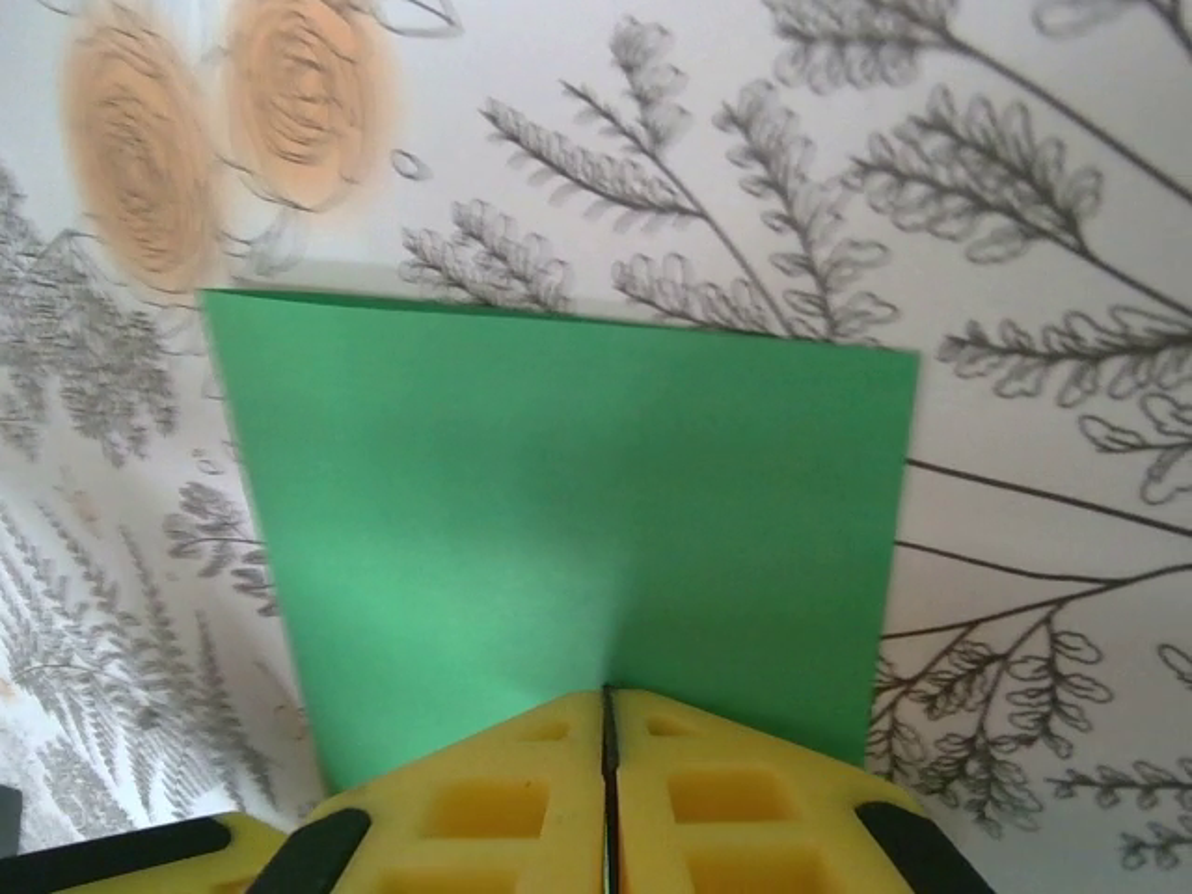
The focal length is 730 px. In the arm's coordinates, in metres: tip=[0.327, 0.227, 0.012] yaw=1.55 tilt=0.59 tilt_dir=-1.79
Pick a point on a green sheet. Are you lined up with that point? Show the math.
Green sheet: pixel (518, 511)
Spot straight below the gripper: (613, 720)
Gap right in the image ≈ -0.013 m
Gap up in the image ≈ 0.027 m
Image right, in the arm's axes = (cos(yaw), sin(yaw)) = (cos(1.55), sin(1.55)) = (0.021, 1.000)
Image up, in the arm's axes = (-sin(yaw), cos(yaw)) = (-1.000, 0.021)
Move = gap right * image right + gap up * image up = -0.013 * (0.021, 1.000) + 0.027 * (-1.000, 0.021) = (-0.027, -0.012) m
Target = tip + move = (0.327, 0.227) + (-0.027, -0.012) = (0.300, 0.215) m
Length of the move = sqrt((-0.027)^2 + (-0.012)^2) = 0.030 m
Lined up (within 0.02 m)? 0.030 >= 0.02, so no
